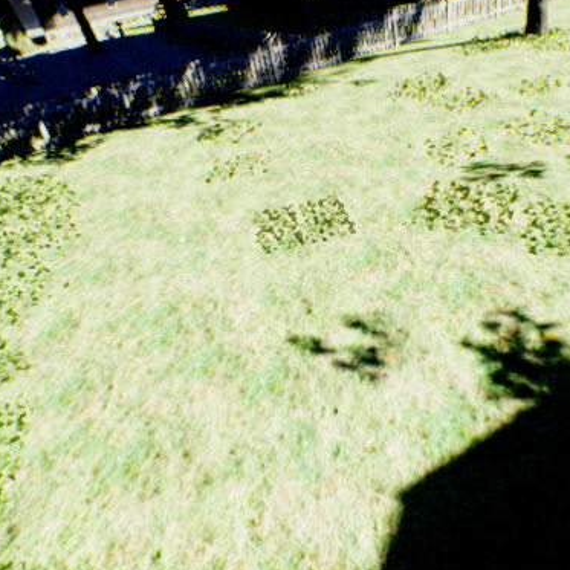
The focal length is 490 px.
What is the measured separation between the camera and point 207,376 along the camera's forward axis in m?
5.54

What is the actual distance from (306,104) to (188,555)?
12327 millimetres

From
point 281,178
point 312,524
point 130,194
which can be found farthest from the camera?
point 130,194

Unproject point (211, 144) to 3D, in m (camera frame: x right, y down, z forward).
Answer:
(-1.81, -3.60, 12.53)

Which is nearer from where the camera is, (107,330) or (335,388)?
(335,388)

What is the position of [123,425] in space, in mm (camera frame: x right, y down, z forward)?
(-1607, 1409, 5260)

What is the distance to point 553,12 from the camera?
694 inches

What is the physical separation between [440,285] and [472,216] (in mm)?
1737

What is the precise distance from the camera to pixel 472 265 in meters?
6.00

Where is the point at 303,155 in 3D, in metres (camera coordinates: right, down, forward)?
(0.43, -2.84, 10.52)

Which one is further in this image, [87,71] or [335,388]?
[87,71]

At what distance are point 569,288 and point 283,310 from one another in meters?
3.37

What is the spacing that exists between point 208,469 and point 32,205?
894 centimetres

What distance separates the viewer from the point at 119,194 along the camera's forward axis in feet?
35.7

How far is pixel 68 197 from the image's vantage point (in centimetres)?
1135

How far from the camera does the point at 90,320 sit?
703cm

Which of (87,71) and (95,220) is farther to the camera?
(87,71)

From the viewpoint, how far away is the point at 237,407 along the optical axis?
506 cm

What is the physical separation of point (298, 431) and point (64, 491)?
2.16 metres

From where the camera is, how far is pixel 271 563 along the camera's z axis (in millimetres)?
3742

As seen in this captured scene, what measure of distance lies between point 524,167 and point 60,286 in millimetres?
7785

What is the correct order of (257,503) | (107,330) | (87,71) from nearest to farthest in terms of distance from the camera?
1. (257,503)
2. (107,330)
3. (87,71)

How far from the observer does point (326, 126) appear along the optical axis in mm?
11847
